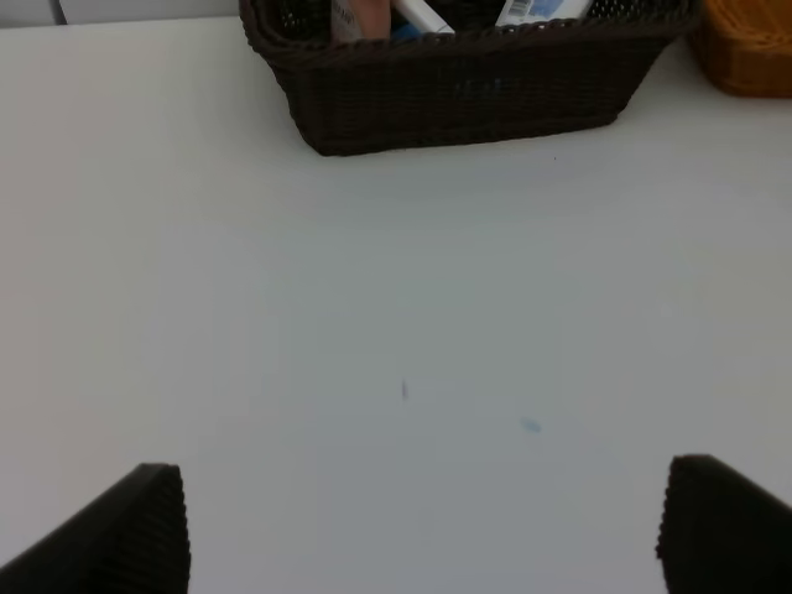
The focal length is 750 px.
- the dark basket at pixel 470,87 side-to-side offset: 40 mm to the right
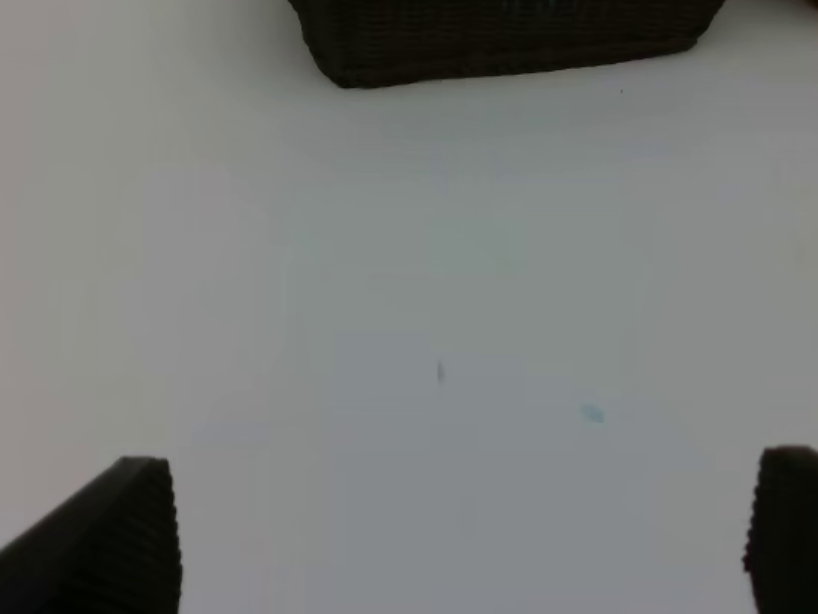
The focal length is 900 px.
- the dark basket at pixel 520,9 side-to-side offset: 41 mm to the right
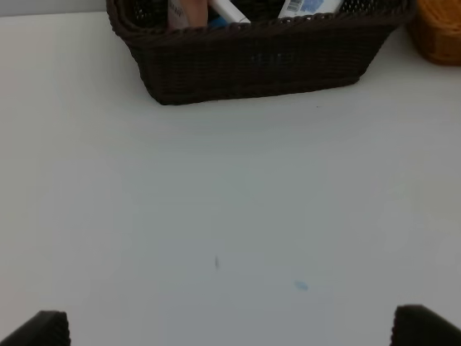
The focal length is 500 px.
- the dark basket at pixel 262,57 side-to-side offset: 41 mm to the right
